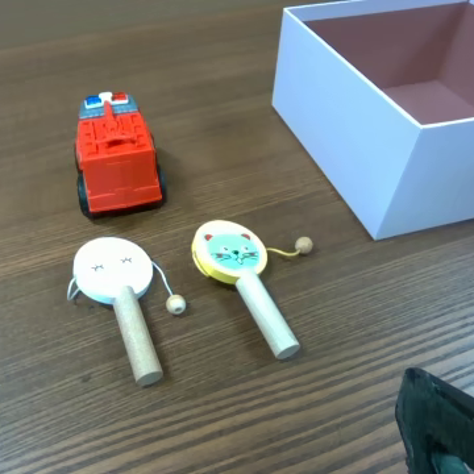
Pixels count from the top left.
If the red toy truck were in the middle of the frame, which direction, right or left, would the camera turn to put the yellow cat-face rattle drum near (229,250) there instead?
right
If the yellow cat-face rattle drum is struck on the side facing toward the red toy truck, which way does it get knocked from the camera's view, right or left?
right
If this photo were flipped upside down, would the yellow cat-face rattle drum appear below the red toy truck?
no
